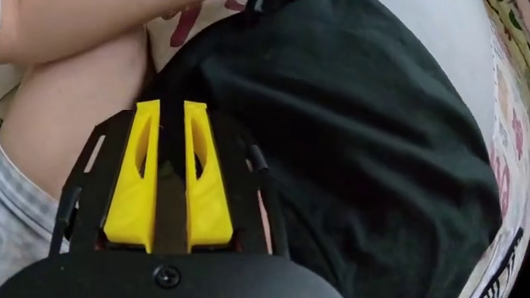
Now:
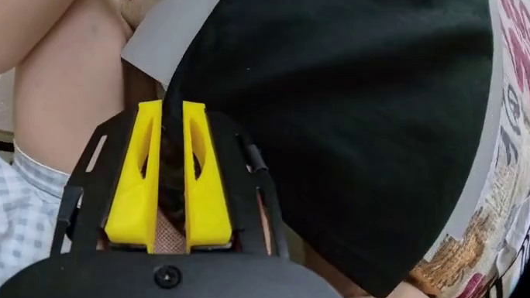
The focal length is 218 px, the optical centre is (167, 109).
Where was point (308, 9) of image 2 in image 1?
[324, 242]
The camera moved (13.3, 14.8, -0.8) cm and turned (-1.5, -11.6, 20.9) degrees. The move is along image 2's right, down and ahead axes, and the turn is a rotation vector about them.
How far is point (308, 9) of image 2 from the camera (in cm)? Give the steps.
Same point in image 1: (324, 242)
Lens distortion: too large to triangulate
Depth by eye ≈ 14.8 cm
